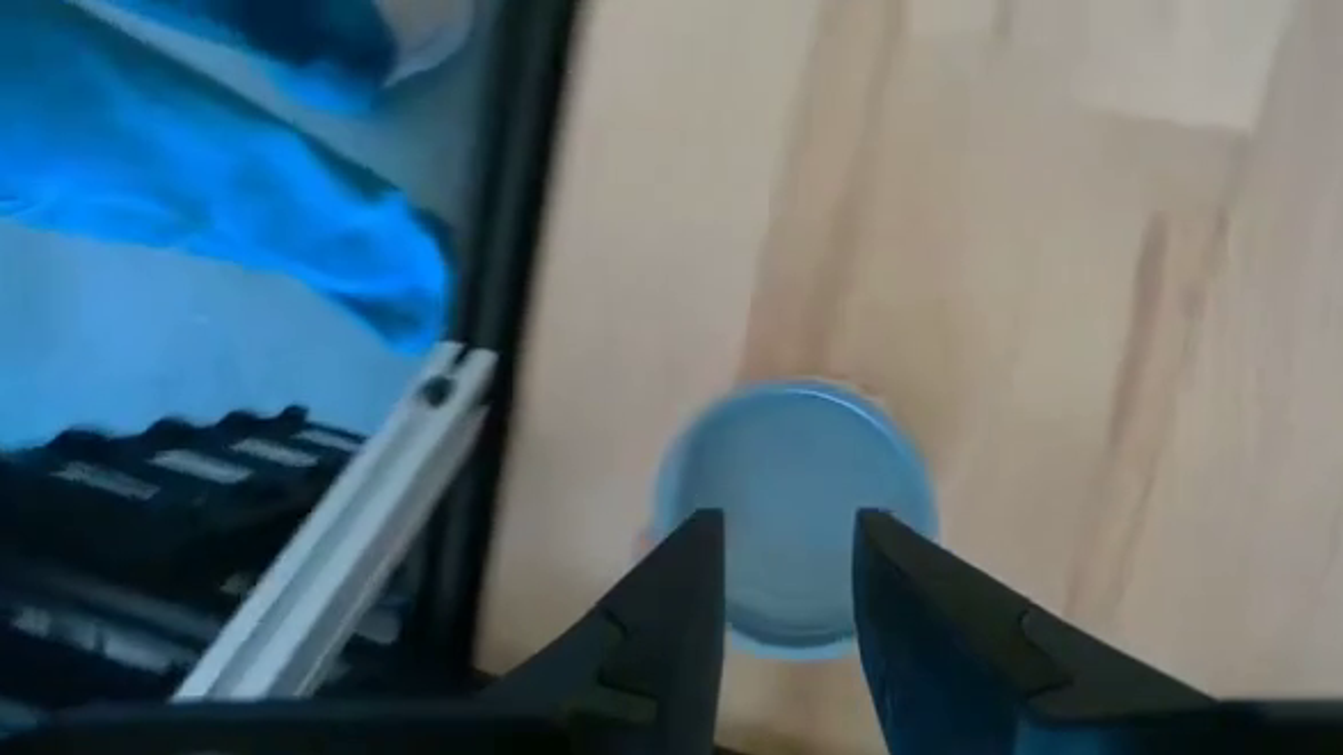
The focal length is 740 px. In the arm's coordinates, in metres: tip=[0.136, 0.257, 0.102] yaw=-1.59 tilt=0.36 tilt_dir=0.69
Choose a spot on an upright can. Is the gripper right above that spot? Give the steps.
Upright can: at (795, 515)
Spot straight below the gripper: (836, 472)
Gap right in the image: about -0.010 m
Gap up in the image: about -0.011 m
Image right, in the arm's axes = (cos(yaw), sin(yaw)) = (cos(-1.59), sin(-1.59)) = (-0.019, -1.000)
Image up, in the arm's axes = (-sin(yaw), cos(yaw)) = (1.000, -0.019)
Move = gap right * image right + gap up * image up = -0.010 * (-0.019, -1.000) + (-0.011) * (1.000, -0.019) = (-0.011, 0.010) m
Target = tip + move = (0.136, 0.257) + (-0.011, 0.010) = (0.125, 0.267) m
Distance to move = sqrt((-0.011)^2 + 0.010^2) = 0.015 m
Lined up (within 0.02 m)? 0.015 < 0.02, so yes
